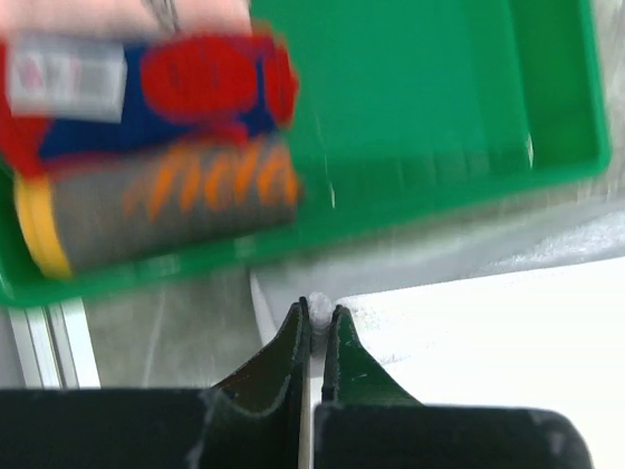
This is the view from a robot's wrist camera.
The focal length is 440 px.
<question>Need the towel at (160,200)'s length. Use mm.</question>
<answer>around 133 mm</answer>
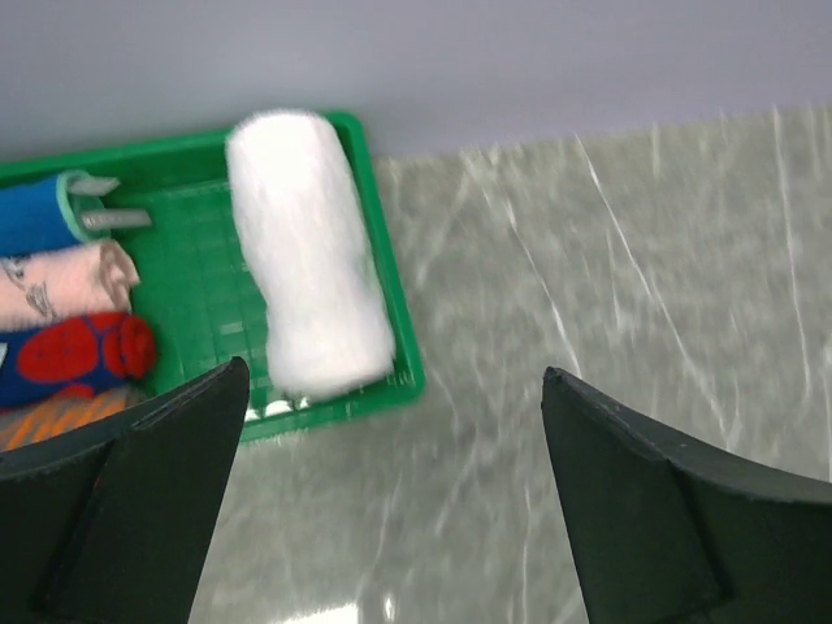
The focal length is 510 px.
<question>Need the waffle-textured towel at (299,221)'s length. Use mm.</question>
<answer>around 216 mm</answer>
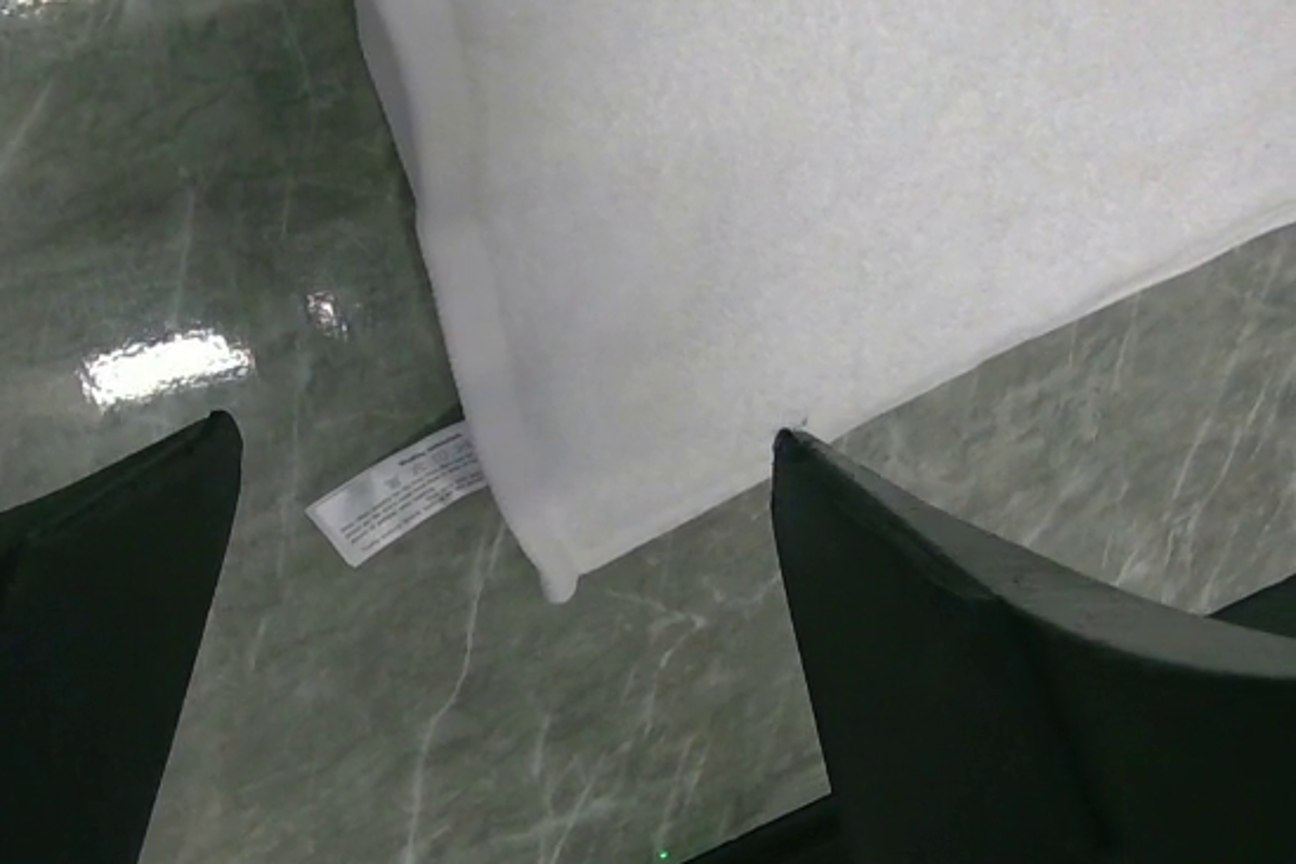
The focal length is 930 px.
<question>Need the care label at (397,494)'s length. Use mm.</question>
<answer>around 51 mm</answer>
